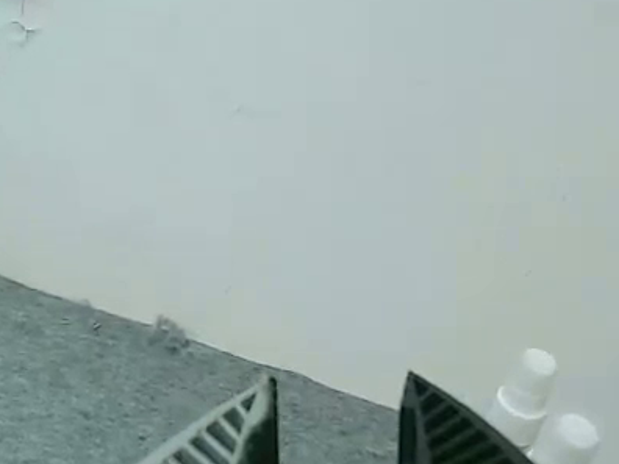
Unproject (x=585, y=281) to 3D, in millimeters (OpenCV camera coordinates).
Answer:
(187, 34, 466)

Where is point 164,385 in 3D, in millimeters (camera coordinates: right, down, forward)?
(-98, 104, 479)

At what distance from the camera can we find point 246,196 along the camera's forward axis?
508 millimetres

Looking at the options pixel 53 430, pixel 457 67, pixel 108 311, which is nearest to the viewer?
pixel 53 430

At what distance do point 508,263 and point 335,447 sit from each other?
0.561 feet

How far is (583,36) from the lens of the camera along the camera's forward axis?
0.429 m

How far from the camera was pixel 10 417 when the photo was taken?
0.412 meters

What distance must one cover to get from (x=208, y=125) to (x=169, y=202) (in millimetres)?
65

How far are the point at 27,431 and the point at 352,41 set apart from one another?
307 mm

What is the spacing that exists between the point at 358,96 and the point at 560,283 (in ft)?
0.610

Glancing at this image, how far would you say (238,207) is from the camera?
51.3 cm

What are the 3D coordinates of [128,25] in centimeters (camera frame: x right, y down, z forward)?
(-12.1, -13.9, 49.8)

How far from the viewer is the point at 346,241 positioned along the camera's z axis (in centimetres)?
49.9

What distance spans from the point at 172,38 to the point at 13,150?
0.507 feet

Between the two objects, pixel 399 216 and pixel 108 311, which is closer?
pixel 399 216

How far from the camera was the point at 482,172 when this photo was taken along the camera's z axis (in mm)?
464

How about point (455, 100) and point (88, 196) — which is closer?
point (455, 100)

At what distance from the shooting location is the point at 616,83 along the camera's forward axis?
0.431 m

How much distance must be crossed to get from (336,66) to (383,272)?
14.4 cm

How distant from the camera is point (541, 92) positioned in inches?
17.45

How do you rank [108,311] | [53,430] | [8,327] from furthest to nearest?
[108,311] > [8,327] > [53,430]

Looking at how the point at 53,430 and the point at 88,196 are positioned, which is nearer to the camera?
the point at 53,430

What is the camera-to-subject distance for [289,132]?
489 millimetres
